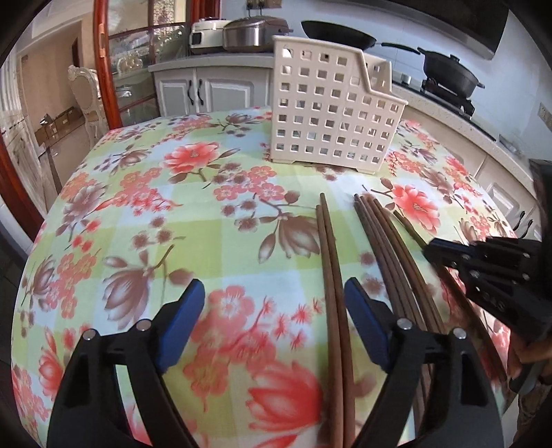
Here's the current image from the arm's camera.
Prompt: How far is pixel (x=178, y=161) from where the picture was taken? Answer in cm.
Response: 24.6 cm or so.

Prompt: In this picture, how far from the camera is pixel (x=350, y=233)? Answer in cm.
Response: I'd say 18.5 cm.

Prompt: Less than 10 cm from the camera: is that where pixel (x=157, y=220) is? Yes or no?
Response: No

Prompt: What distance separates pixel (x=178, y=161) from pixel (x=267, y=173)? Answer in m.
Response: They're about 0.120 m apart.

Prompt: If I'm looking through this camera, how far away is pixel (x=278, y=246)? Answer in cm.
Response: The depth is 17.2 cm.

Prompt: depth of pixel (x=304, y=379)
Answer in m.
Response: About 0.107 m from the camera.

